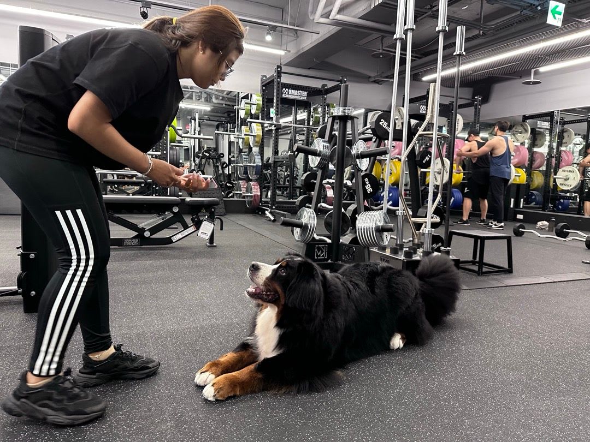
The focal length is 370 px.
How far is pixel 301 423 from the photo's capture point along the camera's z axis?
3.76ft

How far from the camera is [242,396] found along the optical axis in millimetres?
1260

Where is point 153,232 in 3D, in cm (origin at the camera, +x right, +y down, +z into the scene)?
(-138, 11, 364)

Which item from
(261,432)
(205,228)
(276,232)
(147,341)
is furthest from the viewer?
(276,232)

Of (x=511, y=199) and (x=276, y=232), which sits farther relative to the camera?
(x=511, y=199)

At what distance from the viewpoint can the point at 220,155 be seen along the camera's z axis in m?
7.54

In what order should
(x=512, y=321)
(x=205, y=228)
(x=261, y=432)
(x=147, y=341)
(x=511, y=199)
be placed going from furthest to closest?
(x=511, y=199)
(x=205, y=228)
(x=512, y=321)
(x=147, y=341)
(x=261, y=432)

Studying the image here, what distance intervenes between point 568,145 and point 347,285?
877cm

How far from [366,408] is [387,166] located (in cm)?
187

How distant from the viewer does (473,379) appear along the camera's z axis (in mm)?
1470

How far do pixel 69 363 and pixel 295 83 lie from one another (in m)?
9.36

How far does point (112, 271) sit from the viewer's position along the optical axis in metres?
2.83

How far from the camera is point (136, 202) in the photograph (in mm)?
3479

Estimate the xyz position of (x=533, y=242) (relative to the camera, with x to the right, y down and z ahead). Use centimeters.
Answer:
(325, 29, 512)

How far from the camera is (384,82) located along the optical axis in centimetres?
1037

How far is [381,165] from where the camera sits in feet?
22.5

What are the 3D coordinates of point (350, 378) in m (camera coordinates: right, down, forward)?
(0.21, 0.61, 1.44)

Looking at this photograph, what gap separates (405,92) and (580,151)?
8.47m

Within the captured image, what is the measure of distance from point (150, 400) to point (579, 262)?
14.0 ft

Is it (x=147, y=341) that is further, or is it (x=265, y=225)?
(x=265, y=225)

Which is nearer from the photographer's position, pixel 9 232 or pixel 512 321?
pixel 512 321

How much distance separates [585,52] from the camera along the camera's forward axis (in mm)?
6734

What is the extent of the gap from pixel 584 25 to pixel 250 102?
549 cm
